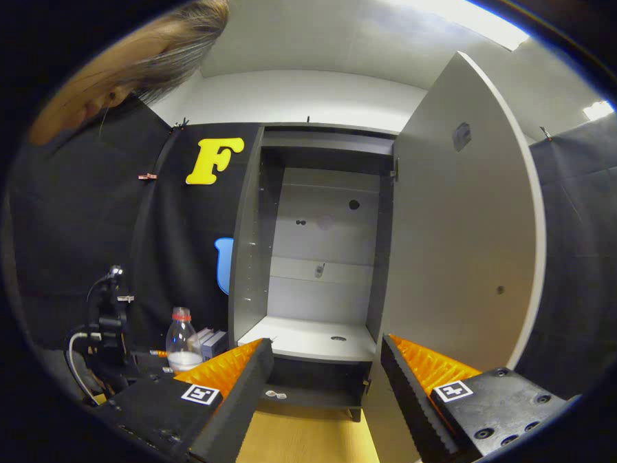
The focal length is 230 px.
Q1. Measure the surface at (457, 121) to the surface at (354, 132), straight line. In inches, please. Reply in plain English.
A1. About 13.1 inches, straight-line.

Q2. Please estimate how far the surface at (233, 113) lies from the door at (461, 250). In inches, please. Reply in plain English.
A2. Just about 54.8 inches.

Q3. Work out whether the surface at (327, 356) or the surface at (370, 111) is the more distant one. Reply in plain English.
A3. That's the surface at (370, 111).

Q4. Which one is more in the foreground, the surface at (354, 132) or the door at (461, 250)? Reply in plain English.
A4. It looks like the door at (461, 250) is nearer.

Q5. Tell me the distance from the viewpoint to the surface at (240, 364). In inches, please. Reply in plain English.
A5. I'd say 4.0 inches.

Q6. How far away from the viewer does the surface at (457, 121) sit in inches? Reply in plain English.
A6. I'd say 7.2 inches.

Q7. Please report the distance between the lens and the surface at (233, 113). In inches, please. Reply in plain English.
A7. The surface at (233, 113) sits about 43.6 inches away.

